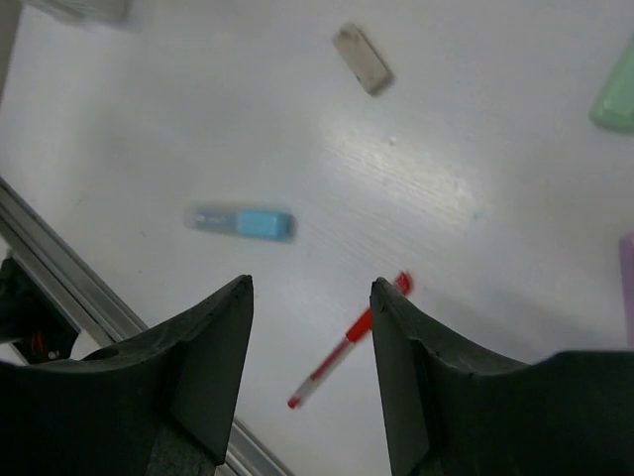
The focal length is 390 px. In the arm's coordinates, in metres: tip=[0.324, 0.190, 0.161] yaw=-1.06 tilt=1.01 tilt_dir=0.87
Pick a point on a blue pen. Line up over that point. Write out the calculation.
Blue pen: at (264, 223)
Going straight down, the gripper lands at: (418, 271)
Offset right in the image ≈ -0.120 m
Offset up in the image ≈ 0.037 m
Image right, in the arm's axes = (cos(yaw), sin(yaw)) = (cos(-1.06), sin(-1.06)) = (0.489, -0.872)
Image up, in the arm's axes = (-sin(yaw), cos(yaw)) = (0.872, 0.489)
Move = offset right × image right + offset up × image up = -0.120 × (0.489, -0.872) + 0.037 × (0.872, 0.489) = (-0.026, 0.123) m
Goal = tip + move = (0.324, 0.190) + (-0.026, 0.123) = (0.298, 0.313) m
Length of the move = √((-0.026)² + 0.123²) = 0.126 m
Lined up before the move (within 0.02 m)? 0.126 ≥ 0.02, so no
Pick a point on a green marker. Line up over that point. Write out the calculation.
Green marker: at (612, 109)
Going straight down, the gripper lands at: (418, 271)
Offset right in the image ≈ 0.112 m
Offset up in the image ≈ 0.090 m
Image right, in the arm's axes = (cos(yaw), sin(yaw)) = (cos(-1.06), sin(-1.06)) = (0.489, -0.872)
Image up, in the arm's axes = (-sin(yaw), cos(yaw)) = (0.872, 0.489)
Move = offset right × image right + offset up × image up = 0.112 × (0.489, -0.872) + 0.090 × (0.872, 0.489) = (0.133, -0.054) m
Goal = tip + move = (0.324, 0.190) + (0.133, -0.054) = (0.457, 0.136) m
Length of the move = √(0.133² + (-0.054)²) = 0.144 m
Lined up before the move (within 0.02 m)? 0.144 ≥ 0.02, so no
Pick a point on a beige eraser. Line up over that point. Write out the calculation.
Beige eraser: at (372, 74)
Going straight down, the gripper lands at: (418, 271)
Offset right in the image ≈ -0.026 m
Offset up in the image ≈ 0.141 m
Image right, in the arm's axes = (cos(yaw), sin(yaw)) = (cos(-1.06), sin(-1.06)) = (0.489, -0.872)
Image up, in the arm's axes = (-sin(yaw), cos(yaw)) = (0.872, 0.489)
Move = offset right × image right + offset up × image up = -0.026 × (0.489, -0.872) + 0.141 × (0.872, 0.489) = (0.110, 0.092) m
Goal = tip + move = (0.324, 0.190) + (0.110, 0.092) = (0.434, 0.282) m
Length of the move = √(0.110² + 0.092²) = 0.143 m
Lined up before the move (within 0.02 m)? 0.143 ≥ 0.02, so no
